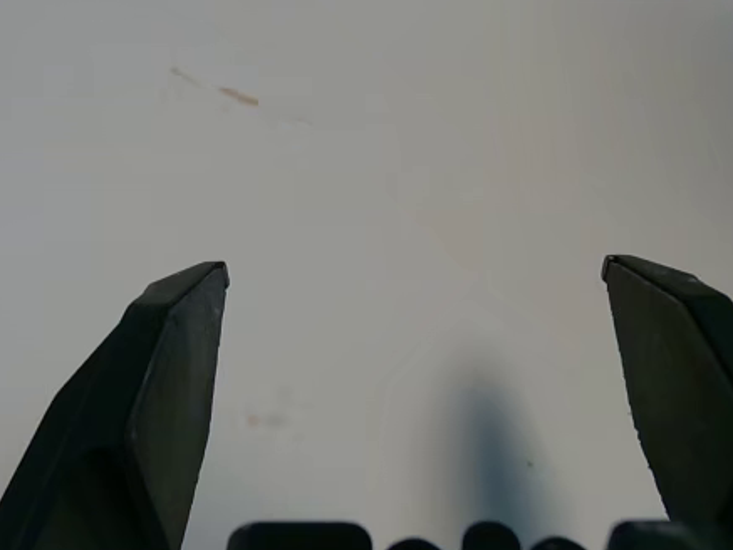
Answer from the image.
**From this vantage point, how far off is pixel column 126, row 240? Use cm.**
18.2 centimetres

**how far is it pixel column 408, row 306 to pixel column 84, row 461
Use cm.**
11.8 centimetres

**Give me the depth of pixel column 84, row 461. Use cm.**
7.5 centimetres

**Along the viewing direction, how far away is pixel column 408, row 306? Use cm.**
18.4 centimetres

